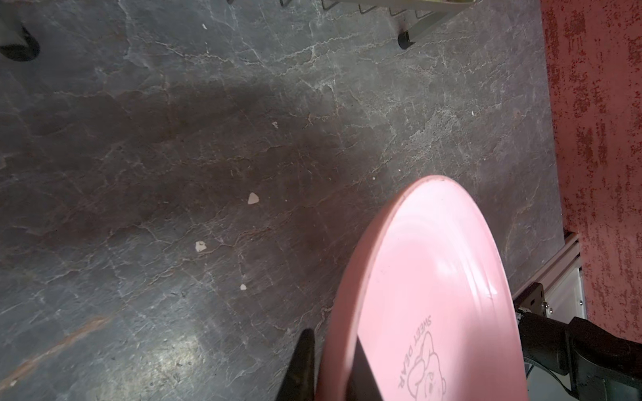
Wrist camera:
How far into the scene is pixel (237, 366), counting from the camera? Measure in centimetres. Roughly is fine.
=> 21 centimetres from the camera.
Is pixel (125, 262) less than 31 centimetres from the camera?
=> yes
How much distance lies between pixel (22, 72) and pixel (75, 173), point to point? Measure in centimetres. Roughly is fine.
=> Looks like 6 centimetres.
